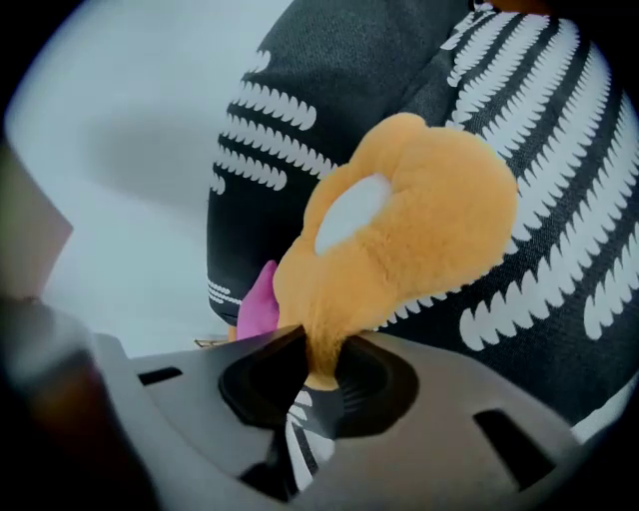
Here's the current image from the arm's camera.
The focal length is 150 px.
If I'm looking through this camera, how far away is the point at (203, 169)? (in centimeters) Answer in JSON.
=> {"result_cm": 29.7}
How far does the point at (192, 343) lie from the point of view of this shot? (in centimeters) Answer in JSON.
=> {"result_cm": 92.7}
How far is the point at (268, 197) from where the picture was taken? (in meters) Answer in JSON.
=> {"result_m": 0.324}
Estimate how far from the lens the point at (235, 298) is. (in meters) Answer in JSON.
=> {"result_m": 0.627}
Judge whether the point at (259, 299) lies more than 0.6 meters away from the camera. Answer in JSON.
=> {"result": false}
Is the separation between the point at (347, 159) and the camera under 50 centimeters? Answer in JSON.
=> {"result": true}
